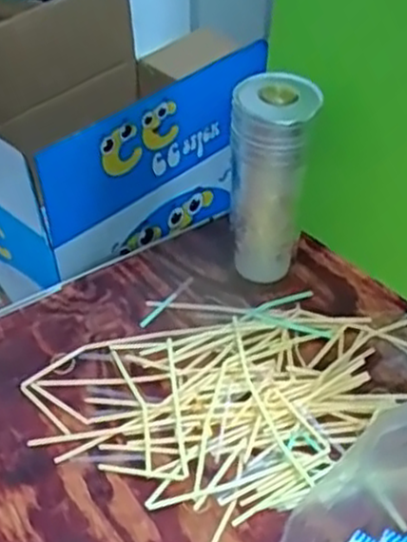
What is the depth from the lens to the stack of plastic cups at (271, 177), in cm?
63.8
